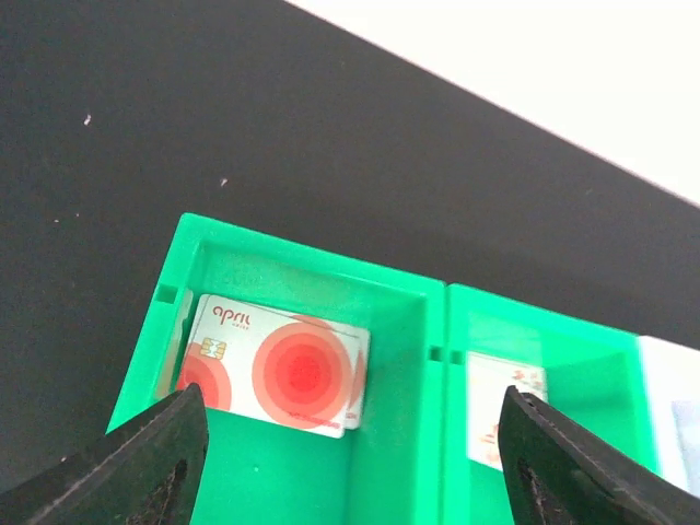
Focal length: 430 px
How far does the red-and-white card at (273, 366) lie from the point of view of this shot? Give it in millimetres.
222 millimetres
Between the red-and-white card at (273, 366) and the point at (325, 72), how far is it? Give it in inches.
9.4 inches
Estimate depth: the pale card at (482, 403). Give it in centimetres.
25.1 centimetres
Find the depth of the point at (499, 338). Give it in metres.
0.235 metres
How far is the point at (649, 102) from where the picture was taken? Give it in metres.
0.372 metres
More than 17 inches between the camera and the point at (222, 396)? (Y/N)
N
